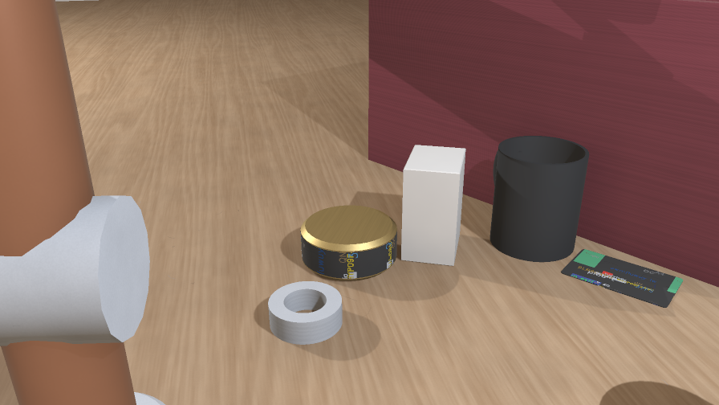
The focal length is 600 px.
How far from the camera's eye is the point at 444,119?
26.13 inches

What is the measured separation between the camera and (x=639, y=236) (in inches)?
21.14

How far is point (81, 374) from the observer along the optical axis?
0.27m

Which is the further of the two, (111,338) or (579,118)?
(579,118)

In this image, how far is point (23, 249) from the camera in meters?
0.23

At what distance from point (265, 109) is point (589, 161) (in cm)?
58.4

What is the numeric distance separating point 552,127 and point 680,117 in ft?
0.37

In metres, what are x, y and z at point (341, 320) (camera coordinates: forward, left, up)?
(0.452, 0.014, -0.088)

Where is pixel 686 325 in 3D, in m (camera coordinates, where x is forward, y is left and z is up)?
(0.452, -0.244, -0.092)

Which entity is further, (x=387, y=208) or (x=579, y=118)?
(x=387, y=208)

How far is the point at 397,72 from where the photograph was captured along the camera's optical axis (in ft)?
2.28

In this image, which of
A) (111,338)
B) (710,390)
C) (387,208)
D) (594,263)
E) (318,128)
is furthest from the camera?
(318,128)

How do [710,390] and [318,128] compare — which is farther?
[318,128]

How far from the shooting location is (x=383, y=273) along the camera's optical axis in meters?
0.52

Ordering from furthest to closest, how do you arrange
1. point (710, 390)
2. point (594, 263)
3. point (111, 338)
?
point (594, 263)
point (710, 390)
point (111, 338)

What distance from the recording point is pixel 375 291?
49.7cm

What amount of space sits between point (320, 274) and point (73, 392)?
26.5 cm

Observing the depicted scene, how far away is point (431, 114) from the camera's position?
67.6 cm

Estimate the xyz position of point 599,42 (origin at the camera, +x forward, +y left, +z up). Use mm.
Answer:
(513, -204, 136)

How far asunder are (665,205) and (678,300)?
3.22 inches

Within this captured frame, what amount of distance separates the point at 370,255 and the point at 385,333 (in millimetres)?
77

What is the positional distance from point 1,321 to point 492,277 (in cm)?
37.6

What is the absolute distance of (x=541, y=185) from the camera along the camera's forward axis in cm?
50.9
